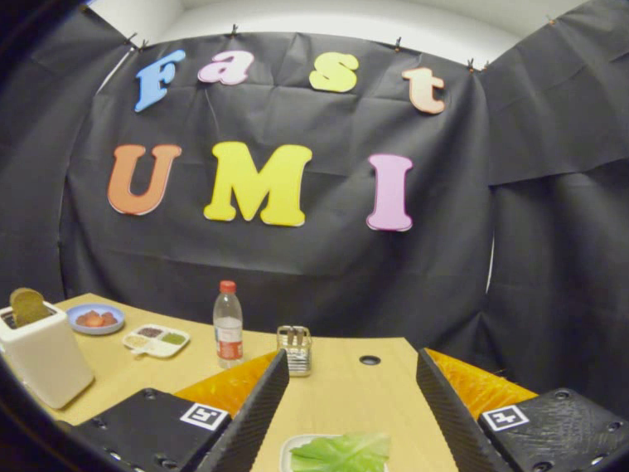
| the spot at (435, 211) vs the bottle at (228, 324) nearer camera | The bottle at (228, 324). |
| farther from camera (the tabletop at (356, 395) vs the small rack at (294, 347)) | The small rack. |
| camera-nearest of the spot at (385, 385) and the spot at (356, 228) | The spot at (385, 385). |
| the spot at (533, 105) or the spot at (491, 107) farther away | The spot at (491, 107). |
